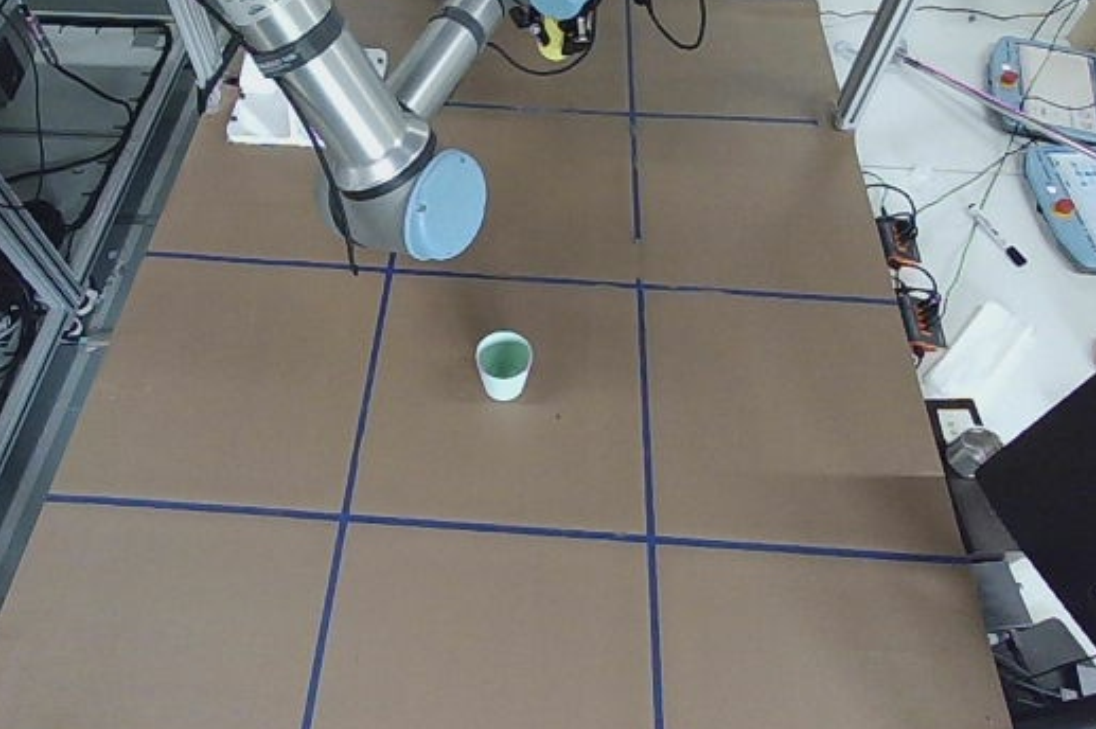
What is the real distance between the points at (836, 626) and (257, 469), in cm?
76.0
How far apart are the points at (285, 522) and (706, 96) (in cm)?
107.4
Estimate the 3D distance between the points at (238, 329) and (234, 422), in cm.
15.6
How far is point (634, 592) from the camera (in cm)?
96.8
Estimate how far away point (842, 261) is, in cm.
126.6
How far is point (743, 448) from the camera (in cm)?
108.2
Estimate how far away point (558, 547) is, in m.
1.001
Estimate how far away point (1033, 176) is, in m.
1.487
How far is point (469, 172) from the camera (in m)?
0.826
